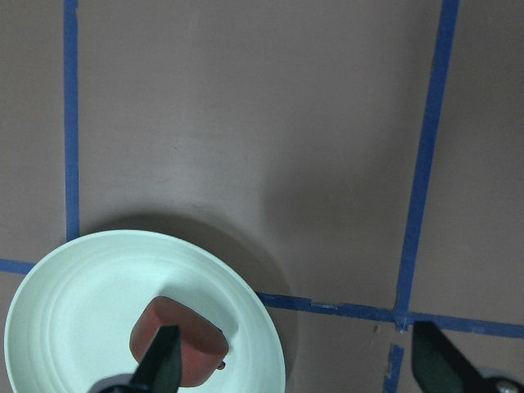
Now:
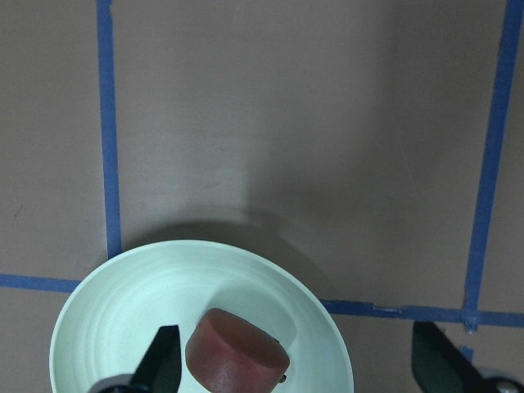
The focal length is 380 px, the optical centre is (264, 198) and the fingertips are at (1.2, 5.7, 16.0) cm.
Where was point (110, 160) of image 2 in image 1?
[72, 152]
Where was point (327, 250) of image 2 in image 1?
[270, 248]
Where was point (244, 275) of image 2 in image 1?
[191, 267]
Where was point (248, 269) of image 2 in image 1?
[195, 261]
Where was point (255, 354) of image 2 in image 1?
[196, 341]
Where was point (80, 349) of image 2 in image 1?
[36, 328]
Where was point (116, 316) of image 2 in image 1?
[71, 299]
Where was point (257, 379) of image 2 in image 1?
[196, 364]
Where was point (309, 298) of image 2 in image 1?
[246, 291]
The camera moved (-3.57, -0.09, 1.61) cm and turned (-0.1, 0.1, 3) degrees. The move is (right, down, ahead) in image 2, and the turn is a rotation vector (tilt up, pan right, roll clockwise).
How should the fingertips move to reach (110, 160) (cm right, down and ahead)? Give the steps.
Match in image 1: (72, 152)
Lens distortion: small
Without the rotation = (72, 152) rotated by (0.1, -0.1, -3) degrees = (69, 161)
Parallax in x = 69 - 110 = -41 px
Pixels from centre = 69 - 264 = -195 px
Depth = (focal length * move right - pixels from centre * move ahead) / parallax = (380 * (-3.57) - (-195) * 1.61) / (-41) = (-1356.6 - (-313.95)) / (-41) = -1042.65 / (-41) = 25.4 cm
Right of the camera = (x - centre x) * depth / focal length = (110 - 264) * 25.4 / 380 = -10.3 cm
Down from the camera = (y - centre y) * depth / focal length = (160 - 198) * 25.4 / 380 = -2.5 cm
From the fingertips = (right, down, depth) - fingertips = (-10.3, -2.5, 25.4) - (1.2, 5.7, 16.0) = (-11.5, -8.2, 9.4) cm
Would closing now pinch that exact spot? no
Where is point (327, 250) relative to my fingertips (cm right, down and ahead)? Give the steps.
Match in image 1: (270, 248)
Lens distortion: small
Without the rotation = (270, 248) rotated by (0.1, -0.1, -3) degrees = (272, 247)
Parallax in x = 272 - 327 = -55 px
Pixels from centre = 272 - 264 = 8 px
Depth = (focal length * move right - pixels from centre * move ahead) / parallax = (380 * (-3.57) - 8 * 1.61) / (-55) = (-1356.6 - 12.88) / (-55) = -1369.48 / (-55) = 24.9 cm
Right of the camera = (x - centre x) * depth / focal length = (327 - 264) * 24.9 / 380 = 4.1 cm
Down from the camera = (y - centre y) * depth / focal length = (250 - 198) * 24.9 / 380 = 3.4 cm
From the fingertips = (right, down, depth) - fingertips = (4.1, 3.4, 24.9) - (1.2, 5.7, 16.0) = (2.9, -2.3, 8.9) cm
Would closing now pinch that exact spot? no
